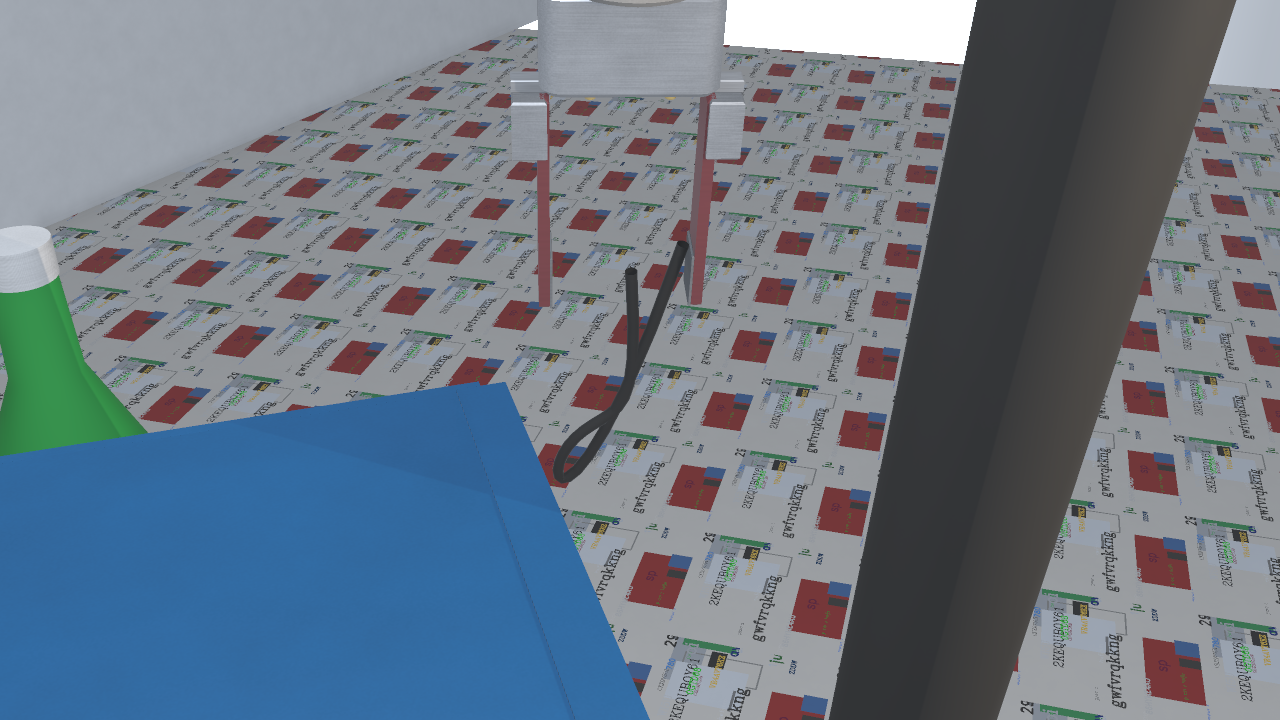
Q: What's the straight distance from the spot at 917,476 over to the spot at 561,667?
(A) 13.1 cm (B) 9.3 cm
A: B
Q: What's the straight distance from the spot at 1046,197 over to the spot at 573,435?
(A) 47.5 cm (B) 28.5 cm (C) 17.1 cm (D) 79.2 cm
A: A
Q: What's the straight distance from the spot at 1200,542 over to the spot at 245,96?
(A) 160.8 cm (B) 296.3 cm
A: B
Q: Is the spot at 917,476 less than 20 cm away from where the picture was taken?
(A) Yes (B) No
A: B
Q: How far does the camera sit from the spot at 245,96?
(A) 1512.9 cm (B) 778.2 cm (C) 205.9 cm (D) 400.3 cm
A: D
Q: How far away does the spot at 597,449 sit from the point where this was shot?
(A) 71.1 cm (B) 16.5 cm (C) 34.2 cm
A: A
